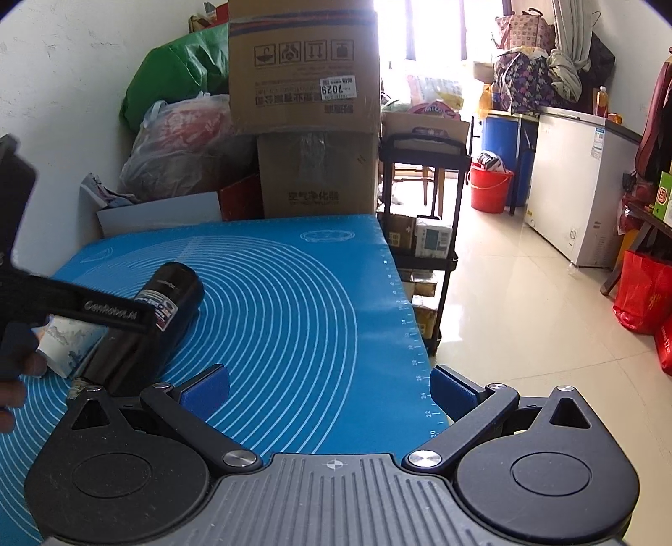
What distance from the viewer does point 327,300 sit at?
0.369 metres

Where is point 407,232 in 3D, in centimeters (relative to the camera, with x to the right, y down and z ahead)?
(17.0, -15.1, 72.4)

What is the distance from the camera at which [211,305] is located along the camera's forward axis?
1.208ft

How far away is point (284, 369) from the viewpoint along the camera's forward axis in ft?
0.913

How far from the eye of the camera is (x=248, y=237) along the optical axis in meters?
0.534

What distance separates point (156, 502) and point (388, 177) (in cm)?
69.0

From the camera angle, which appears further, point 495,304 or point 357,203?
point 495,304

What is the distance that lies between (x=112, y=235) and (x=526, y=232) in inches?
83.75

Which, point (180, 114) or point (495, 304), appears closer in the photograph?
point (180, 114)

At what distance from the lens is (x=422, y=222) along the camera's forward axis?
70.2 cm

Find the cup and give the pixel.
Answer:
[143, 332]

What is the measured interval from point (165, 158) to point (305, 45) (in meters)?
0.401

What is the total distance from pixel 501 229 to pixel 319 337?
1866 millimetres

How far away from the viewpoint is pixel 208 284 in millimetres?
408

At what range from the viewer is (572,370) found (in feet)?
2.618

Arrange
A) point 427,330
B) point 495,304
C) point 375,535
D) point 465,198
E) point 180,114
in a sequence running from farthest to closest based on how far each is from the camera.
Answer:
point 465,198 > point 495,304 > point 427,330 > point 180,114 > point 375,535

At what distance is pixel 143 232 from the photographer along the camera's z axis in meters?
0.602

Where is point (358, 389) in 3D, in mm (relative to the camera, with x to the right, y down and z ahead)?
(20, 80, 256)
